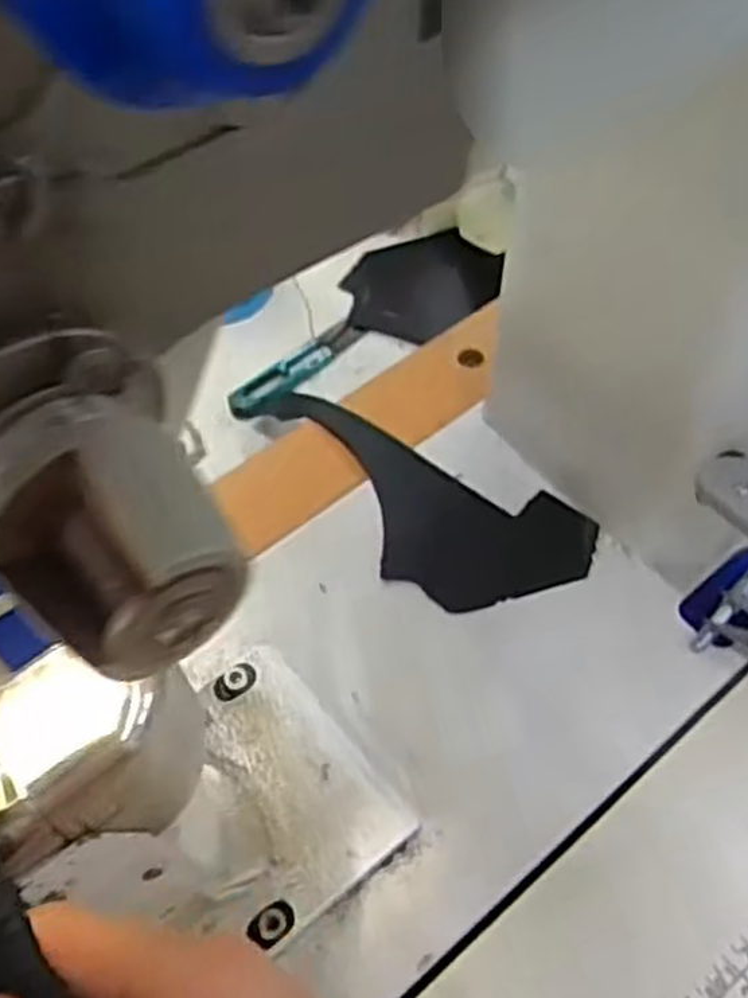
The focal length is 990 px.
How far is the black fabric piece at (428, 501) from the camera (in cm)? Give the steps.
Opposite edges: (268, 412), (597, 548)
Actual size ~ 16.7 cm
Size in the image = sqrt((597 - 268)**2 + (548 - 412)**2) = 356 px
Distance = focal length * actual size / size in the image = 990 * 16.7 / 356 = 46.4 cm
